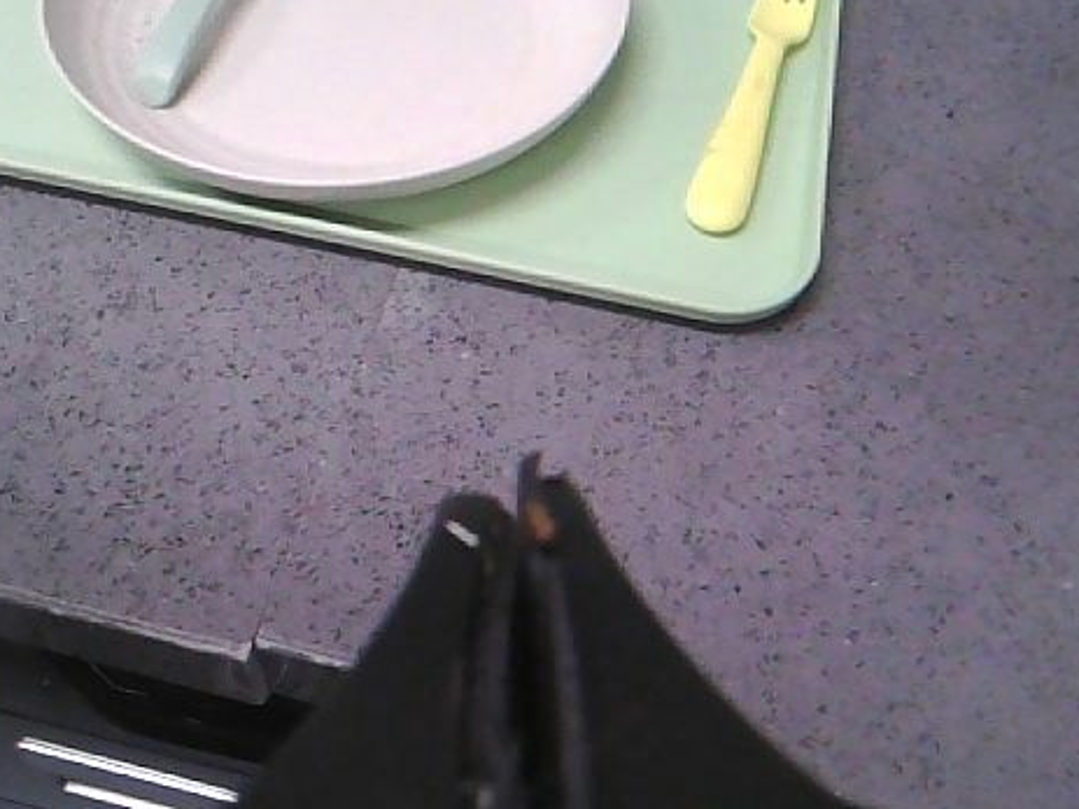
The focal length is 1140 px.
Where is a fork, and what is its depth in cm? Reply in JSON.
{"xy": [718, 199], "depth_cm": 40.9}
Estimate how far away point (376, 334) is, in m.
0.379
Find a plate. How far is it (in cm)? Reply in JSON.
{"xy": [443, 17], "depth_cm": 47.3}
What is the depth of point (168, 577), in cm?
32.5
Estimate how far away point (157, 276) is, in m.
0.392
